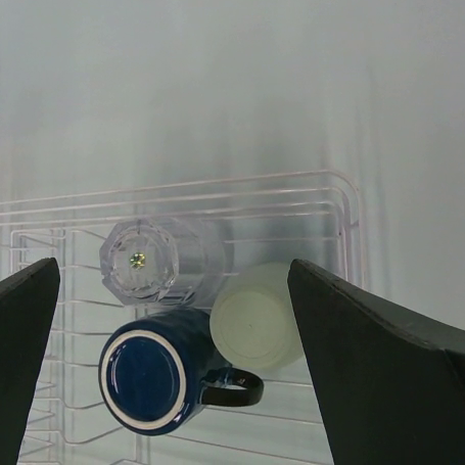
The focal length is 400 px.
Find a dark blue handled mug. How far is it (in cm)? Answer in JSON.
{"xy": [164, 370], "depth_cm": 28.4}
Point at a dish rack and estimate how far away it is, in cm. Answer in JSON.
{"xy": [279, 217], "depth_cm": 36.1}
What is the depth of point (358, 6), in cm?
34.5
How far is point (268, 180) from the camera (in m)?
0.369
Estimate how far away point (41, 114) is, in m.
0.498
